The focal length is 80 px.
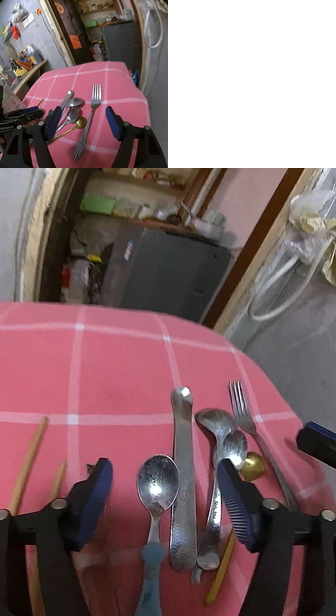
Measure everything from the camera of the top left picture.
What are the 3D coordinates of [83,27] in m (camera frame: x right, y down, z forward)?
(-0.004, -1.088, 1.240)

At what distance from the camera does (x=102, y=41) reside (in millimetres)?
1489

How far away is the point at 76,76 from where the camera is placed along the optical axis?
10.54 inches

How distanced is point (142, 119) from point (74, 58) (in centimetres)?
77.0

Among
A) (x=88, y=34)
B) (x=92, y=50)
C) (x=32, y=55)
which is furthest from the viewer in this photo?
(x=88, y=34)

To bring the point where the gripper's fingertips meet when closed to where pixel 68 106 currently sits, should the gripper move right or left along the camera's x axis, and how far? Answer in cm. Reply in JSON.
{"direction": "left", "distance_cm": 3.9}

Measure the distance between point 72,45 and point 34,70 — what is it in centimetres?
44.1

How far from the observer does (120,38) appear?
73.9cm

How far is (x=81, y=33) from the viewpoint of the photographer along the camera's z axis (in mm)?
1193

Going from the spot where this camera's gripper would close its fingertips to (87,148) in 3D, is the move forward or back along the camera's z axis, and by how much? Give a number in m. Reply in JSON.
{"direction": "back", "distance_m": 0.027}

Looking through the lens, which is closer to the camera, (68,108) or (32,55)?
(68,108)

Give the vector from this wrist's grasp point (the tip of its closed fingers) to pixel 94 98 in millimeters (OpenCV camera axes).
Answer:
(25, -7, 61)

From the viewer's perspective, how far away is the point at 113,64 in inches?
10.03

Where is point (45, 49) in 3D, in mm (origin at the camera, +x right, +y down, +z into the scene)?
(-373, -348, 666)

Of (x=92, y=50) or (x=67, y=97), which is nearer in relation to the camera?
(x=67, y=97)

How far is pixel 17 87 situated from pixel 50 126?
2.183 feet

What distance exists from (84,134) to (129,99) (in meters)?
0.116

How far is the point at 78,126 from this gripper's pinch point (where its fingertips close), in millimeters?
49

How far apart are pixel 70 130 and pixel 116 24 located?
3.328 feet

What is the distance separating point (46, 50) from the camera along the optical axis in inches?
26.73

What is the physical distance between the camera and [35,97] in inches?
11.65

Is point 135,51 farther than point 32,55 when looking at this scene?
Yes

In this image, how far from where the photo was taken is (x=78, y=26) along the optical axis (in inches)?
44.09

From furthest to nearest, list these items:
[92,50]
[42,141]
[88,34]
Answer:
[88,34], [92,50], [42,141]

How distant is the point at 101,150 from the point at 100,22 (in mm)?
1904

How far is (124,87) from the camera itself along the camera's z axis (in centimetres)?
17.4

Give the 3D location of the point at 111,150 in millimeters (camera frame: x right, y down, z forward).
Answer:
(44, 103, 87)
